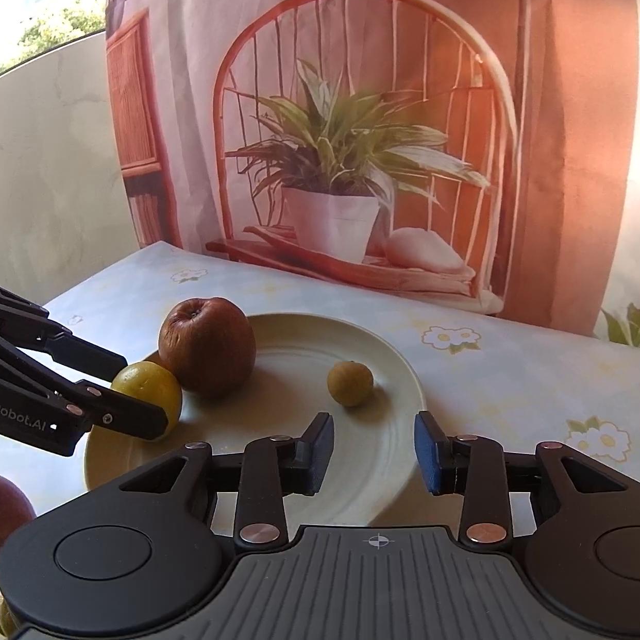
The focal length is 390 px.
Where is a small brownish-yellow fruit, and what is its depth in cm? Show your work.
Location: (350, 383)
Endpoints: (327, 384), (373, 384)
Span in the image = 373 − 327 = 46 px
True span ≈ 2.6 cm
Depth = focal length × true span / span in the image = 390 × 2.6 / 46 = 22.0 cm
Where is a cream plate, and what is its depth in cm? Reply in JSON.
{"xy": [372, 459], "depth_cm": 18.8}
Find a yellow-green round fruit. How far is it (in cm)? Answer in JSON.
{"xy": [144, 380], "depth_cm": 18.3}
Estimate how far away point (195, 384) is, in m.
0.208
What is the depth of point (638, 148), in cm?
26.2
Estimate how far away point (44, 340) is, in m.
0.156
